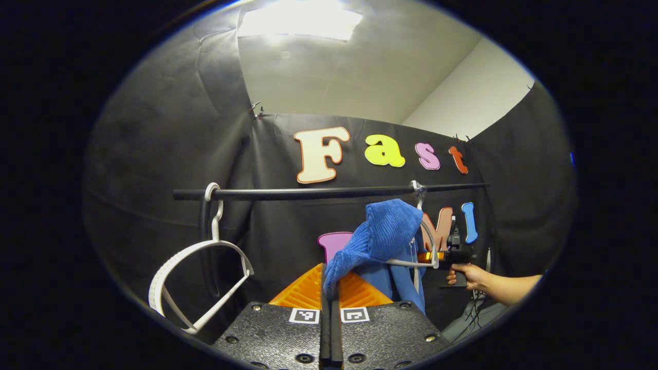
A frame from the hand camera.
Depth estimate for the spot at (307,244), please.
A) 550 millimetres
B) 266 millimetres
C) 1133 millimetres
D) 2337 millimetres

A

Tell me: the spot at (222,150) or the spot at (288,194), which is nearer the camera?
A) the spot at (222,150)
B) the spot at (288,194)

B

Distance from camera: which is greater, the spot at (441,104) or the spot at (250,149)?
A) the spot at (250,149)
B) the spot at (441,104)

B

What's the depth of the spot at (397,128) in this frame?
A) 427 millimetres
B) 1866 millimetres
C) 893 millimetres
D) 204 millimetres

C

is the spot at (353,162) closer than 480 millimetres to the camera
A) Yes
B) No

B

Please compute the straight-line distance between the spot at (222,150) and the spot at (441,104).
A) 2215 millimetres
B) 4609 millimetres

A

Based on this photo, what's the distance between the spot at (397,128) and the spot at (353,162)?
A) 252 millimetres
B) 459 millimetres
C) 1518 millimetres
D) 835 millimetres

B

